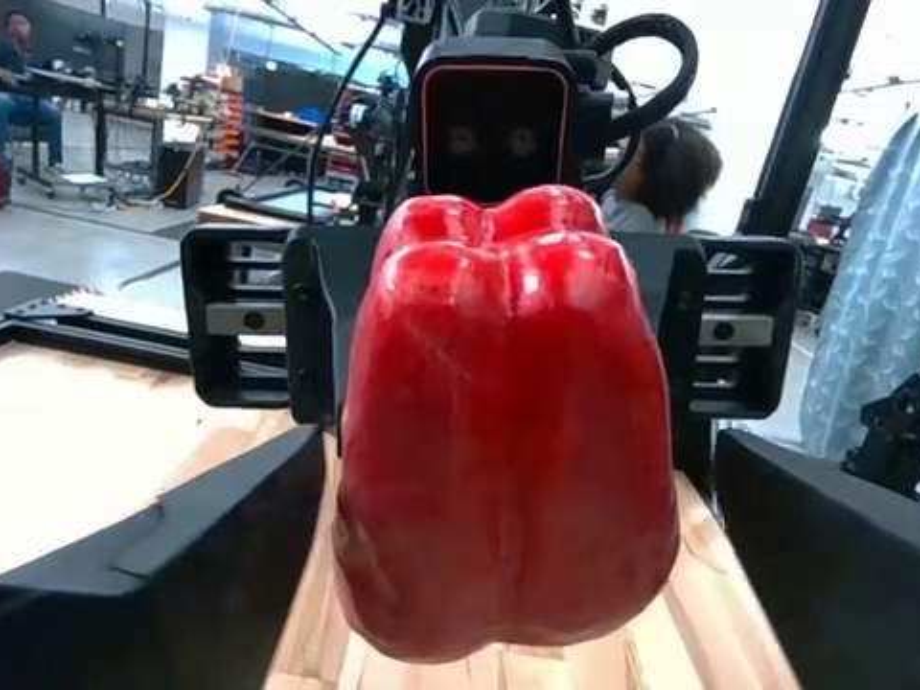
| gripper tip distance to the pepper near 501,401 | 2.7 cm |
